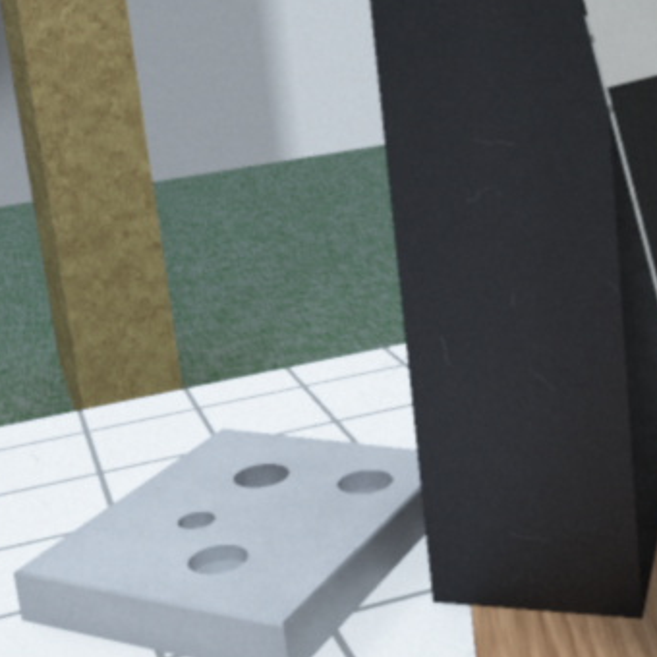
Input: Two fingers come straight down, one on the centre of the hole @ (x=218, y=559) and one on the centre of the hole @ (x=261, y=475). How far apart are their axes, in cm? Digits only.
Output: 3.8
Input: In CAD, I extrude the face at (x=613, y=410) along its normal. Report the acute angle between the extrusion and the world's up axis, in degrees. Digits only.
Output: 90
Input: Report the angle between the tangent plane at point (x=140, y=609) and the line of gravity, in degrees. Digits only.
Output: 1
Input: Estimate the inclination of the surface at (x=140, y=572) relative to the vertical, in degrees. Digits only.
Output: 90
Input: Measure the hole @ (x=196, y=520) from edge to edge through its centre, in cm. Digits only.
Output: 0.8
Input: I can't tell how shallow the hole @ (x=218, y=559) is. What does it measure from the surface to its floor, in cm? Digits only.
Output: 0.3
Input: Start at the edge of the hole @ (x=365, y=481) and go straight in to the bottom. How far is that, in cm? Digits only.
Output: 0.4
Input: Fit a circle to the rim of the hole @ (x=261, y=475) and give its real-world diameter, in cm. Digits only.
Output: 1.2
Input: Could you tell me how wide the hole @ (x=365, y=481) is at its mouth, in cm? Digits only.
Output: 1.2
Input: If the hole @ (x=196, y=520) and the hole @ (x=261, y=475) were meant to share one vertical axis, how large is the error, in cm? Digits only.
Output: 2.3
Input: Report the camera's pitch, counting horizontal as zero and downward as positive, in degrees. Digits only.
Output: 17
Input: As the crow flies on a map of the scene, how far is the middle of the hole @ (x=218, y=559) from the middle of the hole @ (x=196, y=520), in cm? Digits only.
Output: 1.9
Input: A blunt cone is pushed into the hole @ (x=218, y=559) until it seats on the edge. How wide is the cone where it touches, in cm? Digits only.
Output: 1.2
